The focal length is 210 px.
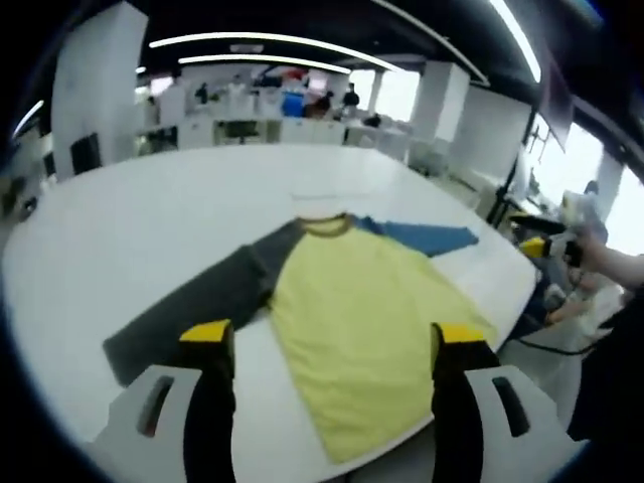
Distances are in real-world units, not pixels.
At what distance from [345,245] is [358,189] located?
1.042 feet

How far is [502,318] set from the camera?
32.8 cm

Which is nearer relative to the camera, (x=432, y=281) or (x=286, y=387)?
(x=286, y=387)

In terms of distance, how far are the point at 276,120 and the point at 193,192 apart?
7.107ft

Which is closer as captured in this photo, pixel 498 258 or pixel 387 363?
pixel 387 363

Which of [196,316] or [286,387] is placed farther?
[196,316]

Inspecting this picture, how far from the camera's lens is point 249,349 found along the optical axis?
0.232 m

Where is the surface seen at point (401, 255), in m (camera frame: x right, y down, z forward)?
(0.154, 0.043, 0.446)

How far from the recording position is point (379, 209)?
606 millimetres

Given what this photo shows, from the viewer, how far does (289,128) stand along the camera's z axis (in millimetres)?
2184

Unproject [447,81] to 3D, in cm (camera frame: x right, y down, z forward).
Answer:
(234.9, -311.7, 299.2)

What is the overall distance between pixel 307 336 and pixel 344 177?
2.037 ft

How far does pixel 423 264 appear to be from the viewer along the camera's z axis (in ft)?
1.417

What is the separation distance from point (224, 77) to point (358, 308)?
6644mm

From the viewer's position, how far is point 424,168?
3.250 m

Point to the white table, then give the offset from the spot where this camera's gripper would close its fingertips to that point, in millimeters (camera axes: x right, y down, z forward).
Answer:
[151, 231], offset (-394, -58, 225)

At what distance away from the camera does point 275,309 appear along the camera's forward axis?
0.288 m

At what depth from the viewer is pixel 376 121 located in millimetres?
2779
